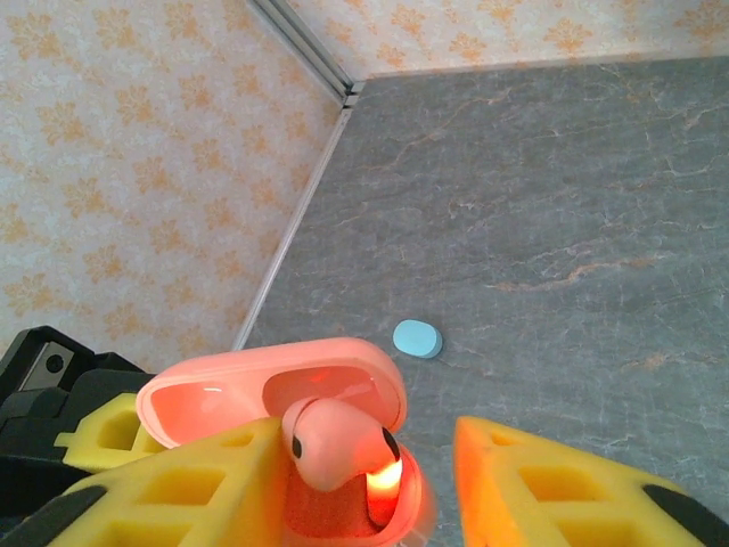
1. For the next grasp on the pink lid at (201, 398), shift left or shift right? Answer in JSON.
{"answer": "left"}
2. Are the gripper fingertips closer than 3 centimetres to the salmon-pink earbud? Answer in JSON.
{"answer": true}
